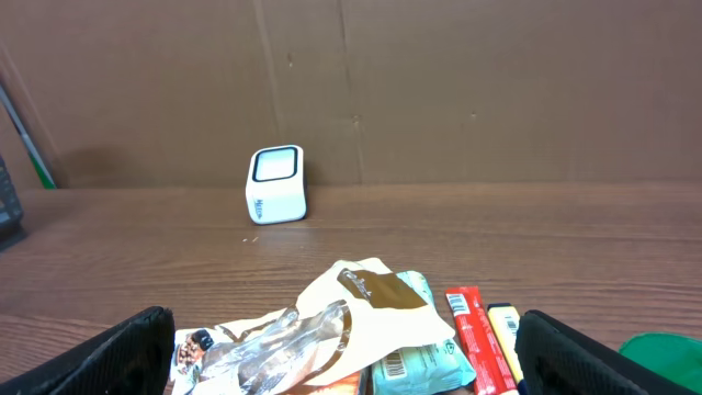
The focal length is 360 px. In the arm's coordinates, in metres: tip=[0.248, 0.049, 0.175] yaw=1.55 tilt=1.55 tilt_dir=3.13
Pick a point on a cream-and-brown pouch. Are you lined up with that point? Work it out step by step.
Cream-and-brown pouch: at (377, 295)
Where the gripper would land if lowered straight down: below the image
Gap right in the image ≈ 0.008 m
Gap up in the image ≈ 0.162 m
Image right, in the arm's axes = (cos(yaw), sin(yaw)) = (cos(1.55), sin(1.55)) = (0.021, 1.000)
Image up, in the arm's axes = (-sin(yaw), cos(yaw)) = (-1.000, 0.021)
Move = gap right × image right + gap up × image up = 0.008 × (0.021, 1.000) + 0.162 × (-1.000, 0.021) = (-0.162, 0.011) m
Target = tip + move = (0.248, 0.049) + (-0.162, 0.011) = (0.086, 0.060) m
Distance to move = √((-0.162)² + 0.011²) = 0.162 m
Lined up (within 0.02 m)? 0.162 ≥ 0.02, so no
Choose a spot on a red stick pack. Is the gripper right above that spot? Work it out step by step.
Red stick pack: at (473, 328)
Where the gripper would land if lowered straight down: below the image
Gap right in the image ≈ 0.088 m
Gap up in the image ≈ 0.162 m
Image right, in the arm's axes = (cos(yaw), sin(yaw)) = (cos(1.55), sin(1.55)) = (0.021, 1.000)
Image up, in the arm's axes = (-sin(yaw), cos(yaw)) = (-1.000, 0.021)
Move = gap right × image right + gap up × image up = 0.088 × (0.021, 1.000) + 0.162 × (-1.000, 0.021) = (-0.160, 0.091) m
Target = tip + move = (0.248, 0.049) + (-0.160, 0.091) = (0.088, 0.140) m
Distance to move = √((-0.160)² + 0.091²) = 0.184 m
Lined up (within 0.02 m)? 0.184 ≥ 0.02, so no
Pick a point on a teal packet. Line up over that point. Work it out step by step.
Teal packet: at (422, 362)
Where the gripper would land if lowered straight down: below the image
Gap right in the image ≈ 0.037 m
Gap up in the image ≈ 0.117 m
Image right, in the arm's axes = (cos(yaw), sin(yaw)) = (cos(1.55), sin(1.55)) = (0.021, 1.000)
Image up, in the arm's axes = (-sin(yaw), cos(yaw)) = (-1.000, 0.021)
Move = gap right × image right + gap up × image up = 0.037 × (0.021, 1.000) + 0.117 × (-1.000, 0.021) = (-0.116, 0.039) m
Target = tip + move = (0.248, 0.049) + (-0.116, 0.039) = (0.132, 0.088) m
Distance to move = √((-0.116)² + 0.039²) = 0.122 m
Lined up already (within 0.02 m)? 0.122 ≥ 0.02, so no
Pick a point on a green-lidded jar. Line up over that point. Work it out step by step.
Green-lidded jar: at (669, 357)
Where the gripper would land if lowered straight down: below the image
Gap right in the image ≈ 0.156 m
Gap up in the image ≈ 0.061 m
Image right, in the arm's axes = (cos(yaw), sin(yaw)) = (cos(1.55), sin(1.55)) = (0.021, 1.000)
Image up, in the arm's axes = (-sin(yaw), cos(yaw)) = (-1.000, 0.021)
Move = gap right × image right + gap up × image up = 0.156 × (0.021, 1.000) + 0.061 × (-1.000, 0.021) = (-0.058, 0.157) m
Target = tip + move = (0.248, 0.049) + (-0.058, 0.157) = (0.190, 0.206) m
Distance to move = √((-0.058)² + 0.157²) = 0.167 m
Lined up already (within 0.02 m)? 0.167 ≥ 0.02, so no
